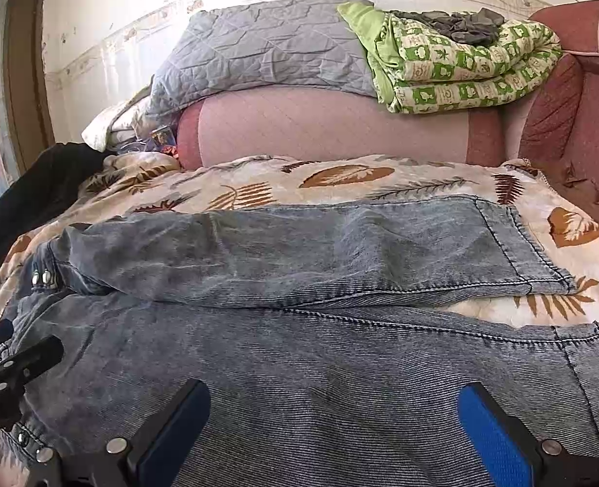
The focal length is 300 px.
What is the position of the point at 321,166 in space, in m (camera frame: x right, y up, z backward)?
(0.038, 0.143, -0.542)

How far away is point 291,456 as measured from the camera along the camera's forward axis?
0.12 metres

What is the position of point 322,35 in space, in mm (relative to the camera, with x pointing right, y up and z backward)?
(34, 449, -525)

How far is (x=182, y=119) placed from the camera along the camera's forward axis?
0.70 m

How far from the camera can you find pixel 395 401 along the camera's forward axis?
0.14m

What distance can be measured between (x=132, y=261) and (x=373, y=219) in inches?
9.59

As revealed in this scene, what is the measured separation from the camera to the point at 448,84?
0.46 m

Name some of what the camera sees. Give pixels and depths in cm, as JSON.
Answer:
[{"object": "quilted pillow", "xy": [259, 50], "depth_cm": 55.8}, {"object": "sofa backrest", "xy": [327, 127], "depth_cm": 60.3}, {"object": "folded quilt", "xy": [462, 69], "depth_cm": 42.1}, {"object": "jeans", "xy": [327, 356], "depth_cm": 17.5}, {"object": "leaf-print blanket", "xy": [583, 305], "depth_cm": 17.5}]

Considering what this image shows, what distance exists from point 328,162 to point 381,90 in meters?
0.18

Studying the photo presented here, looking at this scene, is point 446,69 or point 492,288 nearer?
point 492,288

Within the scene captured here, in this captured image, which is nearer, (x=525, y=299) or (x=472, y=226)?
(x=525, y=299)

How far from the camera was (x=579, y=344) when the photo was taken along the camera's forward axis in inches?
5.47

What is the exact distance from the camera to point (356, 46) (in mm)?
513

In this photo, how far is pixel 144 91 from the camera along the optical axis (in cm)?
74.1

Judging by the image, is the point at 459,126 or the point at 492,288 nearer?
the point at 492,288

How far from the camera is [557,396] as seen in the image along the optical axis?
0.370ft

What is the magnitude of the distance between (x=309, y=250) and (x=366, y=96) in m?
0.45

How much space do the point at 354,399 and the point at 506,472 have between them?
0.10 m
